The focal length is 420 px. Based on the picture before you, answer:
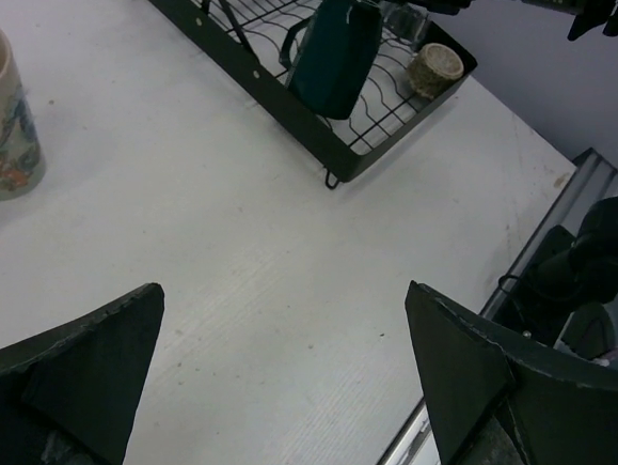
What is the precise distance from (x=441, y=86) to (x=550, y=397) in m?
0.556

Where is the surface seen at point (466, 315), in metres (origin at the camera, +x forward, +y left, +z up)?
(0.109, -0.042, -0.022)

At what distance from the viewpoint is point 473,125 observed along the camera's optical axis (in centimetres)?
62.0

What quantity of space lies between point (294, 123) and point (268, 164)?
5.5 centimetres

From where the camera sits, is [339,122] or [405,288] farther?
[339,122]

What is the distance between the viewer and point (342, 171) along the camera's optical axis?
45.8 cm

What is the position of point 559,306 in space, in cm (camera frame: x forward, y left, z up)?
(47.1, -28.5, -8.4)

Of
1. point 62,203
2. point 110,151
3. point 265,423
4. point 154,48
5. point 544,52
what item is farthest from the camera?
point 544,52

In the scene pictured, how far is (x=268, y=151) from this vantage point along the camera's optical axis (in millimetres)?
492

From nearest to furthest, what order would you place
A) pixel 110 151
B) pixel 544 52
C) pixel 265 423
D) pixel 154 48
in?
pixel 265 423 < pixel 110 151 < pixel 154 48 < pixel 544 52

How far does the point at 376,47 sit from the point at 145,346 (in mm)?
388

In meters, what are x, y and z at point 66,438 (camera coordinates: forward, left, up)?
(0.089, 0.054, -0.046)

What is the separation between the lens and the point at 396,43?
0.628m

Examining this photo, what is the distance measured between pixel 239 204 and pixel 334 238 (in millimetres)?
110

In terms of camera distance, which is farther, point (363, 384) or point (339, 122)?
point (339, 122)

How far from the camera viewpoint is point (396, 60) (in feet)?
1.995

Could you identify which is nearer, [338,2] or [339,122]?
[338,2]

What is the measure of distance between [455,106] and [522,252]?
0.786 feet

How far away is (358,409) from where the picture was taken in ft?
1.270

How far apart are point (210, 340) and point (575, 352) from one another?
41.8cm

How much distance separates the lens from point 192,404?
1.147 ft

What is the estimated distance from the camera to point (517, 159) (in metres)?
0.615

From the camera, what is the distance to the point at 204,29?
477 millimetres
